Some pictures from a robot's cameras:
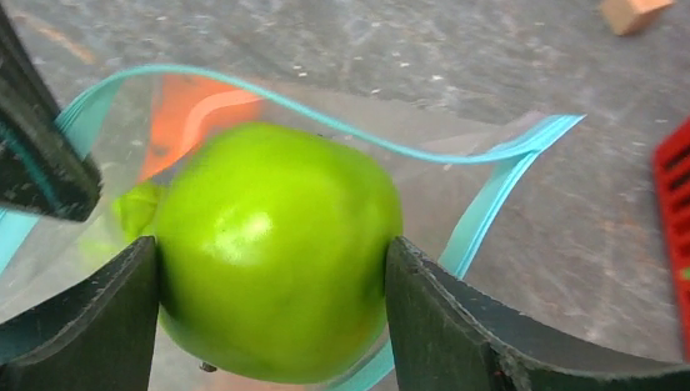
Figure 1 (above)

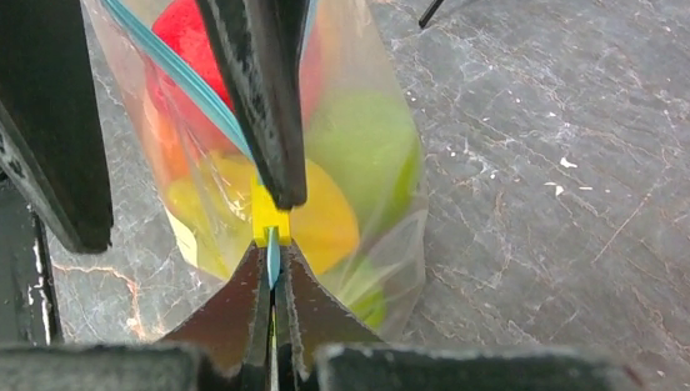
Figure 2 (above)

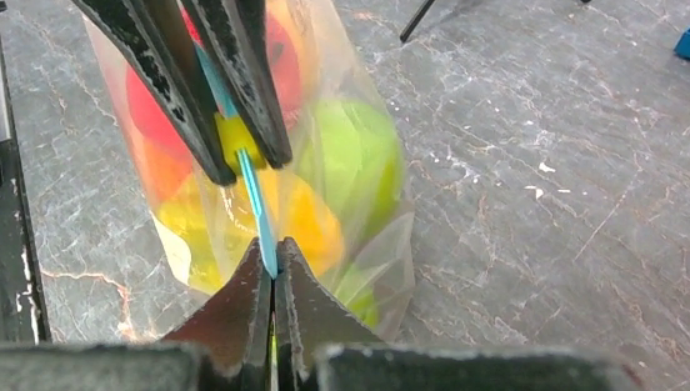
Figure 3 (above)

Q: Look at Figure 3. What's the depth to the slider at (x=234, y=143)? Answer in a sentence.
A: The camera is separated from the slider at (x=234, y=143) by 12.2 cm.
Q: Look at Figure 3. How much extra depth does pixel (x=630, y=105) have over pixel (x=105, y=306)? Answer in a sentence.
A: Subtracting the depth of pixel (x=105, y=306) from that of pixel (x=630, y=105) gives 11.8 cm.
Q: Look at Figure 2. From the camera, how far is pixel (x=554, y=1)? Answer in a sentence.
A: Seen from the camera, pixel (x=554, y=1) lies at a depth of 49.7 cm.
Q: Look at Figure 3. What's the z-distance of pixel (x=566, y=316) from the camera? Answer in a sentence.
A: The distance from the camera to pixel (x=566, y=316) is 33.2 cm.
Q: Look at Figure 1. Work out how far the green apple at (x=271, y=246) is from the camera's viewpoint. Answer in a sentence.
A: The green apple at (x=271, y=246) lies at roughly 13.0 cm from the camera.
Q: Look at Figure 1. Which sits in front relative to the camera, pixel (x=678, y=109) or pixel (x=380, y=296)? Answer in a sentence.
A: For pixel (x=678, y=109) versus pixel (x=380, y=296), closer to the camera is pixel (x=380, y=296).
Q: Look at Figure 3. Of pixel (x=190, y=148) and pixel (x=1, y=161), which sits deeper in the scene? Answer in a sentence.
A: Comparing pixel (x=1, y=161) and pixel (x=190, y=148), the more distant object is pixel (x=1, y=161).
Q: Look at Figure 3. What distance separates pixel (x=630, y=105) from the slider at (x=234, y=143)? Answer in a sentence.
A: The 3D distance between pixel (x=630, y=105) and the slider at (x=234, y=143) comes to 40.9 cm.
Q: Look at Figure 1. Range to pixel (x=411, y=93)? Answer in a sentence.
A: Pixel (x=411, y=93) sits 41.1 cm from the camera.
